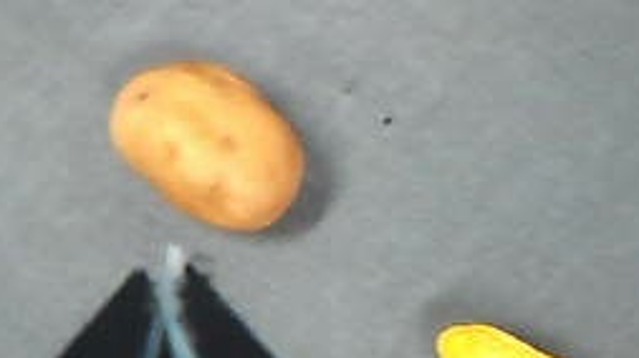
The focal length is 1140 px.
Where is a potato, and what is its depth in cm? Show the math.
Pixel: (195, 129)
Opposite edges: (136, 76), (286, 208)
Size in the image = √((286 − 136)² + (208 − 76)²) = 200 px
Physical size ≈ 8.7 cm
Depth = focal length × physical size / size in the image = 1140 × 8.7 / 200 = 49.6 cm
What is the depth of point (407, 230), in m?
0.510
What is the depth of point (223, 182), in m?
0.473
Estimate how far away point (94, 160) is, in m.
0.534
